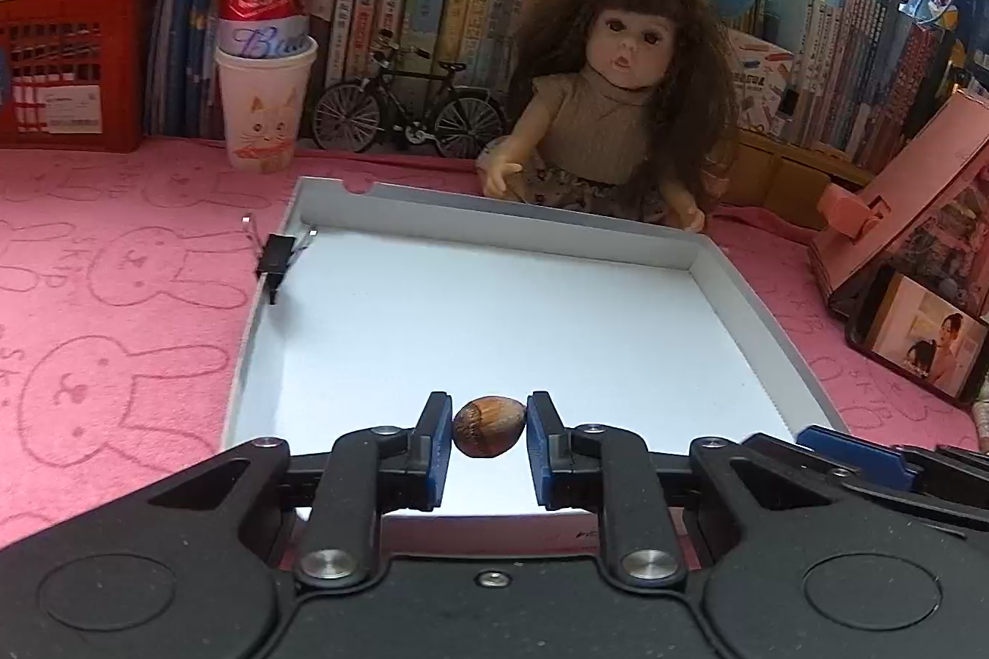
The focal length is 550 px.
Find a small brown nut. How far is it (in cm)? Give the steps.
Location: (487, 426)
Edge pixels: (489, 396), (489, 458)
Size in the image = 458 - 396 = 62 px
True size ≈ 1.8 cm
Distance = focal length · true size / size in the image = 550 · 1.8 / 62 = 16.0 cm
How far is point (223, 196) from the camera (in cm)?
35.4
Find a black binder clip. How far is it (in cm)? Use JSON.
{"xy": [277, 259], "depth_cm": 25.2}
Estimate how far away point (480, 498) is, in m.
0.213
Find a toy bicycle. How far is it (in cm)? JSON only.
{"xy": [409, 113], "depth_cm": 46.2}
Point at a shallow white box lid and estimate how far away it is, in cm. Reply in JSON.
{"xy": [497, 325], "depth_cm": 30.7}
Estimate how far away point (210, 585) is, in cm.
5.0
